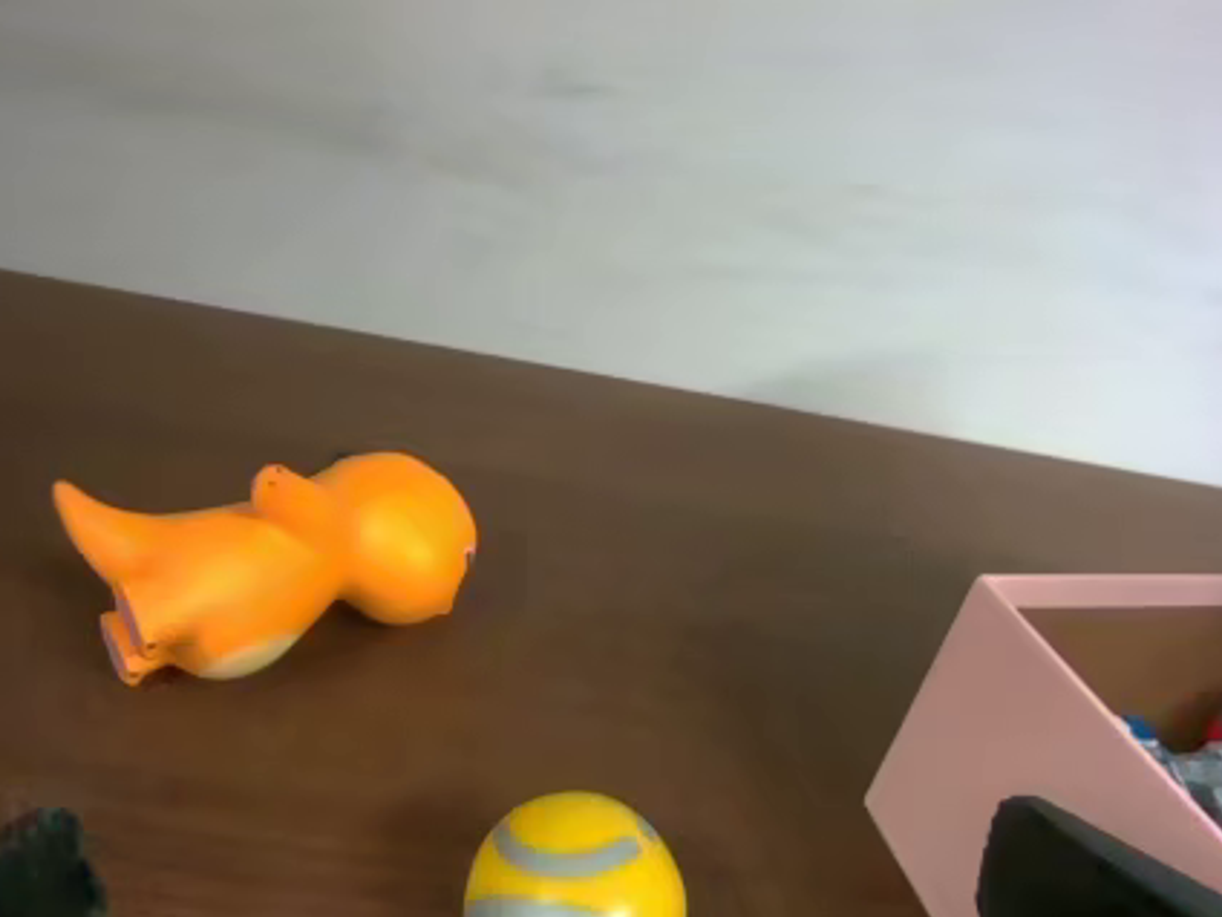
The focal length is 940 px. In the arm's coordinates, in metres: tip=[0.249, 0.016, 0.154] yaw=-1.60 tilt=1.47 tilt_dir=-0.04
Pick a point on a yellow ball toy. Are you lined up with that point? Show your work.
Yellow ball toy: at (574, 906)
Going straight down, the gripper lands: below the image
Offset right in the image ≈ 0.026 m
Offset up in the image ≈ 0.079 m
Image right, in the arm's axes = (cos(yaw), sin(yaw)) = (cos(-1.60), sin(-1.60)) = (-0.029, -1.000)
Image up, in the arm's axes = (-sin(yaw), cos(yaw)) = (1.000, -0.029)
Move = offset right × image right + offset up × image up = 0.026 × (-0.029, -1.000) + 0.079 × (1.000, -0.029) = (0.078, -0.028) m
Target = tip + move = (0.249, 0.016) + (0.078, -0.028) = (0.327, -0.012) m
Length of the move = √(0.078² + (-0.028)²) = 0.083 m
Lined up (within 0.02 m)? 0.083 ≥ 0.02, so no
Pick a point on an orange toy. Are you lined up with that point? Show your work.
Orange toy: at (229, 575)
Going straight down, the gripper lands: below the image
Offset right in the image ≈ -0.088 m
Offset up in the image ≈ 0.186 m
Image right, in the arm's axes = (cos(yaw), sin(yaw)) = (cos(-1.60), sin(-1.60)) = (-0.029, -1.000)
Image up, in the arm's axes = (-sin(yaw), cos(yaw)) = (1.000, -0.029)
Move = offset right × image right + offset up × image up = -0.088 × (-0.029, -1.000) + 0.186 × (1.000, -0.029) = (0.189, 0.083) m
Target = tip + move = (0.249, 0.016) + (0.189, 0.083) = (0.438, 0.099) m
Length of the move = √(0.189² + 0.083²) = 0.206 m
Lined up (within 0.02 m)? 0.206 ≥ 0.02, so no
